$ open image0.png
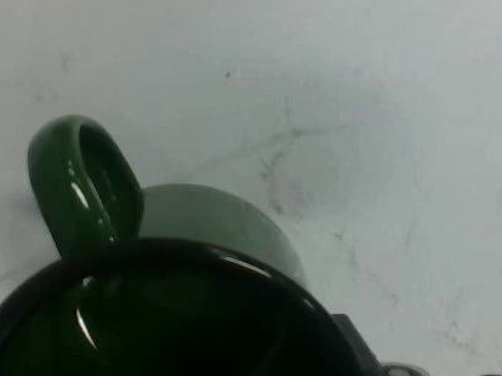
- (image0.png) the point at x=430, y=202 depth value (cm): 25
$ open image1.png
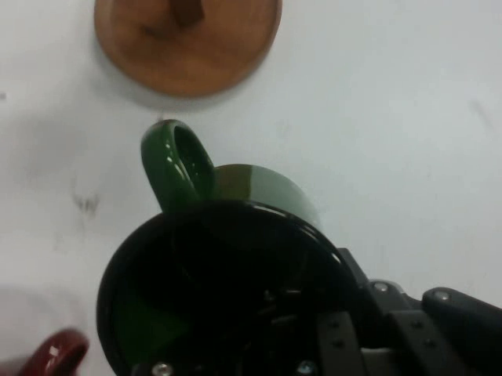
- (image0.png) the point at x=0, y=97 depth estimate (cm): 25
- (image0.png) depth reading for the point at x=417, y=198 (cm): 25
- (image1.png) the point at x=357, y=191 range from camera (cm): 35
